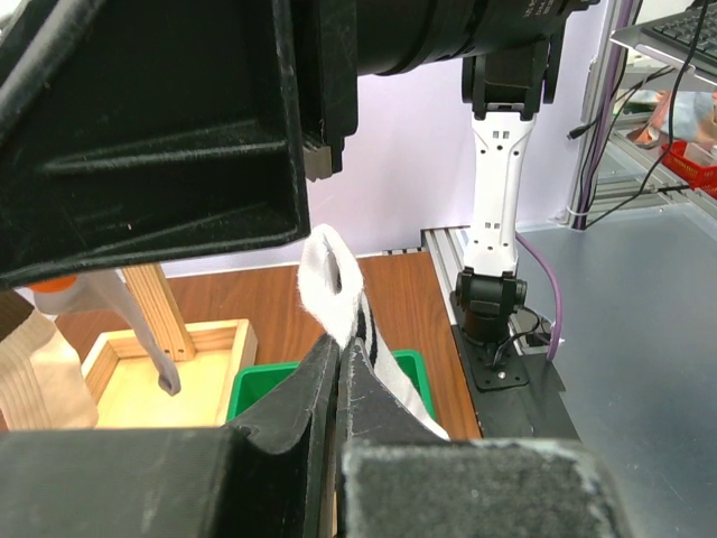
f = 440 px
Seen from the camera, the white cuff located at x=328, y=274 lies at a depth of 6.0 inches.
The spot at x=495, y=93 is at a depth of 17.2 inches.
From the lens, the spot at x=236, y=233 is about 4.1 inches away.
The range from the camera to the spot at x=3, y=169 is 3.2 inches.
Of the two, the spot at x=698, y=388 and the spot at x=452, y=139, the one nearest the camera is the spot at x=698, y=388.
